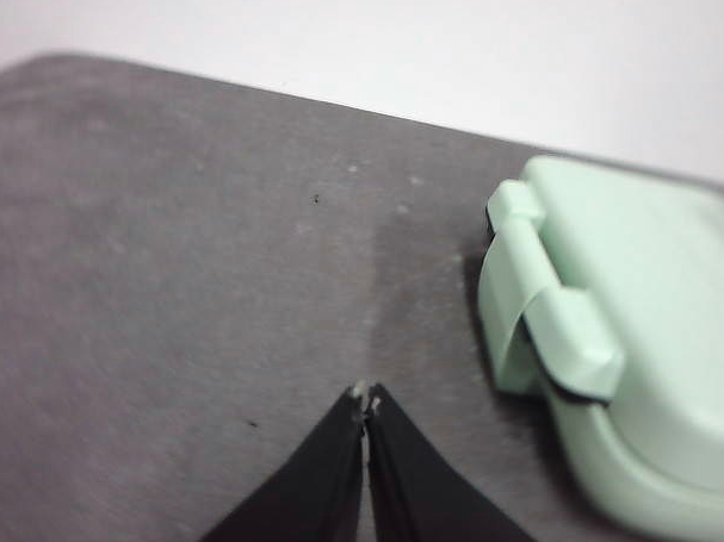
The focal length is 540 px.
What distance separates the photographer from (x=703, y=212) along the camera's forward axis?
356 mm

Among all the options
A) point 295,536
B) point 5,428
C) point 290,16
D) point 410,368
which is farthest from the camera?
point 290,16

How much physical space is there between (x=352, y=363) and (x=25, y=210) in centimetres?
23.8

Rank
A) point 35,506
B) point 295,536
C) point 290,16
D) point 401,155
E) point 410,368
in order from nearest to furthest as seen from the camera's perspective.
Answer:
1. point 295,536
2. point 35,506
3. point 410,368
4. point 401,155
5. point 290,16

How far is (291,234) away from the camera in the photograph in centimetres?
40.0

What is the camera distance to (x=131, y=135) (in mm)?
483

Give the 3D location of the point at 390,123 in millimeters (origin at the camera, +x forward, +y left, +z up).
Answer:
(665, -35, 182)

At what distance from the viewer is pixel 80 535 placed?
0.197m

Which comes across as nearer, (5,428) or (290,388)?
(5,428)

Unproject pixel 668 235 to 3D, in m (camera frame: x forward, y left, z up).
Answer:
(0.312, -0.176, 0.021)

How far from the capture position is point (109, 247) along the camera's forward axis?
1.117 feet

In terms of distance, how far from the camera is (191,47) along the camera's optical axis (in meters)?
0.657

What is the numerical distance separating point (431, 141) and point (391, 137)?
5.2 centimetres

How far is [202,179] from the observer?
17.35 inches

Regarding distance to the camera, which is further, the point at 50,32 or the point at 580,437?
the point at 50,32

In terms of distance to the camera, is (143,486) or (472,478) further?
(472,478)

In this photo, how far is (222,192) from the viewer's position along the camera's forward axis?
0.430m

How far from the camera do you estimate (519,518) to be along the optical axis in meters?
0.240

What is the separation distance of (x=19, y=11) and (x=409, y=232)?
555 mm

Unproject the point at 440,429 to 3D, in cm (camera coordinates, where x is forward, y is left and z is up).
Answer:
(27.3, -4.0, -8.0)

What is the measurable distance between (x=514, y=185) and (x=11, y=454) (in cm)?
30.6

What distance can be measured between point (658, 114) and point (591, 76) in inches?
4.29

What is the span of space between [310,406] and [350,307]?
0.283 ft
